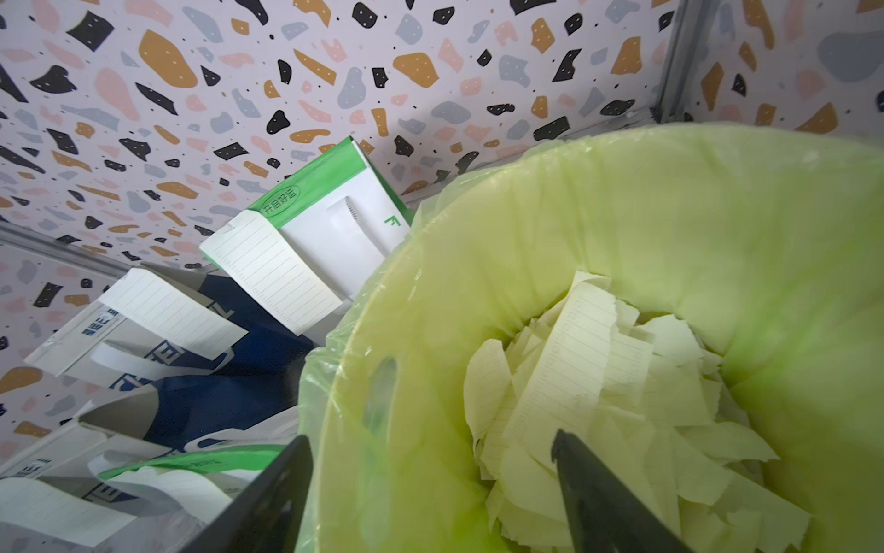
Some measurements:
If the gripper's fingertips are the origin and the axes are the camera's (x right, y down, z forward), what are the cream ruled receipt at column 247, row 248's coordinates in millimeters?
(-199, -76, 230)
